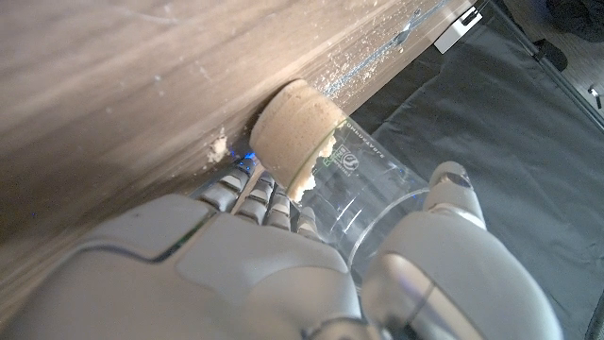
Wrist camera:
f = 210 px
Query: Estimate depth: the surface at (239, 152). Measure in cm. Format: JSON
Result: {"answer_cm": 16.9}
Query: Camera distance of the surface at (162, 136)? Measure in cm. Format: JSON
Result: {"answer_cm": 9.1}
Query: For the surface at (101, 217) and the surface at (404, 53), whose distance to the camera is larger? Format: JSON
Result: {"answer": "surface at (404, 53)"}
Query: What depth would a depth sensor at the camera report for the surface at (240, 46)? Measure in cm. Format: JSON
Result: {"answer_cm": 8.4}
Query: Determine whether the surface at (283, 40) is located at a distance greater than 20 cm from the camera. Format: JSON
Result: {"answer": false}
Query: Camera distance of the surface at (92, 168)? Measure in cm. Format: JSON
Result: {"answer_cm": 7.6}
